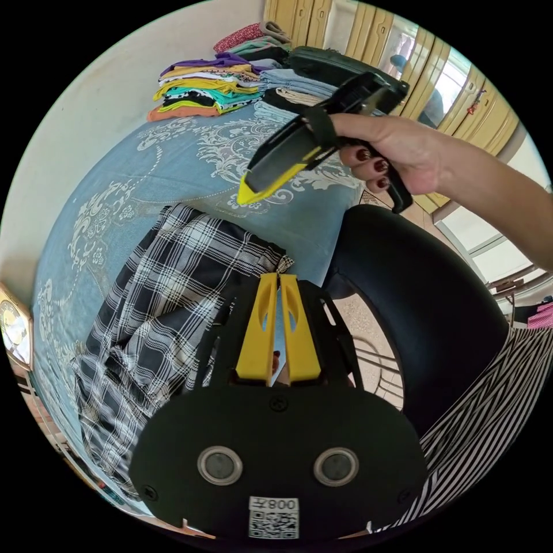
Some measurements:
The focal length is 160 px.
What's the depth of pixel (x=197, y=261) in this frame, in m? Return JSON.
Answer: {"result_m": 0.253}
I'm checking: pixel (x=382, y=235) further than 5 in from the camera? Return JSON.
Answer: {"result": true}
